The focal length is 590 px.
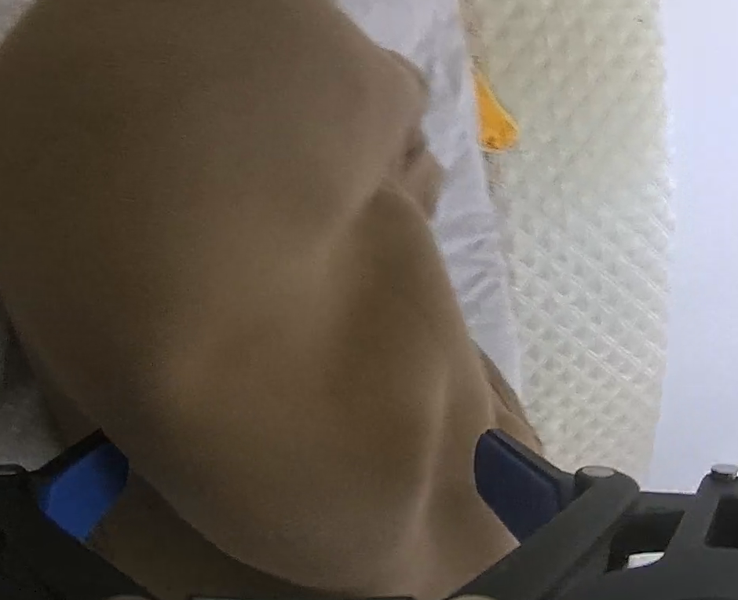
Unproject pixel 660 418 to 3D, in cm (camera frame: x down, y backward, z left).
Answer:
(29.9, -137.0, -75.9)

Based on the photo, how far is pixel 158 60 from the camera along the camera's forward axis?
0.103 metres

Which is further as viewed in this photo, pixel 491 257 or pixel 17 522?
pixel 491 257

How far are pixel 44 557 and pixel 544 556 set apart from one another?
69mm

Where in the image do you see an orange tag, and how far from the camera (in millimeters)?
[493,117], 970 millimeters

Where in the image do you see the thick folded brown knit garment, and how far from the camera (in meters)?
(210, 231), 0.107 meters

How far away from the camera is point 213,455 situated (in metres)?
0.106

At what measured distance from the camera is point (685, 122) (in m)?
1.070

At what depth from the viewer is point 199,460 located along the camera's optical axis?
0.105 meters

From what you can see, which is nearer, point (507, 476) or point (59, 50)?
point (59, 50)

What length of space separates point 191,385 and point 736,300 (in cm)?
144.0

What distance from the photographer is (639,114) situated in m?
1.008

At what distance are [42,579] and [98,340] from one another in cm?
4.9

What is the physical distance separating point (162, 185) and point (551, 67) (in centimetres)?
104.1

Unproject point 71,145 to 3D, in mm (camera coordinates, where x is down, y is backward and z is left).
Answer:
(-30, -100, 56)

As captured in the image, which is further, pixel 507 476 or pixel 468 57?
pixel 468 57

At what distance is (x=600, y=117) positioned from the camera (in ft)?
3.335

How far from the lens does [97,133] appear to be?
101 millimetres

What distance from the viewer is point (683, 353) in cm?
128.7
